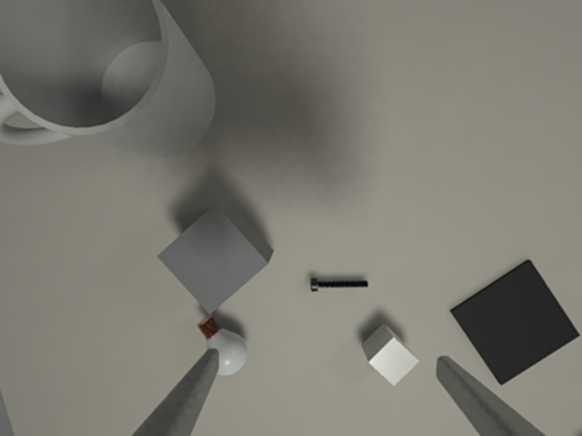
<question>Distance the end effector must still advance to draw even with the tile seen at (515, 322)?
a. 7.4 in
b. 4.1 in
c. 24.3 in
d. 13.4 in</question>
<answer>b.</answer>
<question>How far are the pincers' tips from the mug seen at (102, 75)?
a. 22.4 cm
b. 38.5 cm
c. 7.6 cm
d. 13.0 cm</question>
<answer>a.</answer>
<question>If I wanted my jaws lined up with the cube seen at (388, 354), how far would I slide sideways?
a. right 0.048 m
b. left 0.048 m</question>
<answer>a.</answer>
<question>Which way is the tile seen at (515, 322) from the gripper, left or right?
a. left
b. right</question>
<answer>b.</answer>
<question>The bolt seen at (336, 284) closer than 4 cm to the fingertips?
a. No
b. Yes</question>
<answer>a.</answer>
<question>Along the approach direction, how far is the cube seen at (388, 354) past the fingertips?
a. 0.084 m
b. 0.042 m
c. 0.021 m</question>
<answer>a.</answer>
